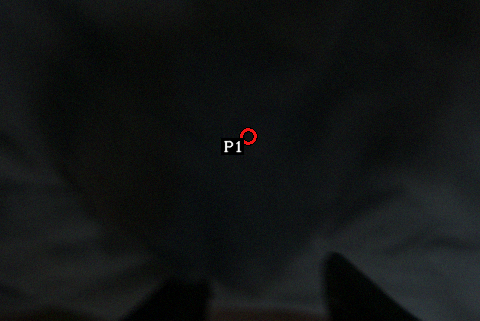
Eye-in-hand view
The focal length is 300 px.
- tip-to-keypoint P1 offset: 0.005m left, 0.042m up, 0.010m forward
